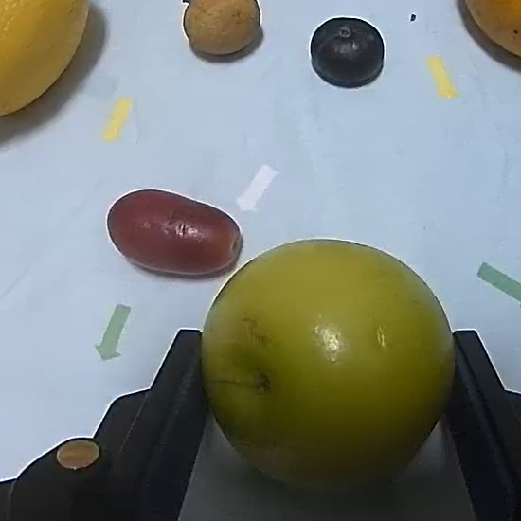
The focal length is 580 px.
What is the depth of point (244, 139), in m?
0.159
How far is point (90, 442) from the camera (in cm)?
7.5
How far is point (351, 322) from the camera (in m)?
0.092
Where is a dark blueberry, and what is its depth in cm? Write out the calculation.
Position in the image: (347, 49)
Opposite edges: (310, 53), (384, 53)
Size in pixels = 384 - 310 = 74 px
Real size: about 2.1 cm
Depth = focal length * real size / size in pixels = 580 * 2.1 / 74 = 16.5 cm
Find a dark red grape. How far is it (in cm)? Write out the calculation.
Position in the image: (172, 232)
Opposite edges: (106, 219), (241, 252)
Size in pixels = sqrt((241 - 106)^2 + (252 - 219)^2) = 139 px
Real size: about 3.4 cm
Depth = focal length * real size / size in pixels = 580 * 3.4 / 139 = 14.2 cm
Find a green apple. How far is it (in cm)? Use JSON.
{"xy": [328, 357], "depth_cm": 9.0}
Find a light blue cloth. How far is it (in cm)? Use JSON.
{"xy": [426, 158], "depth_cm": 15.6}
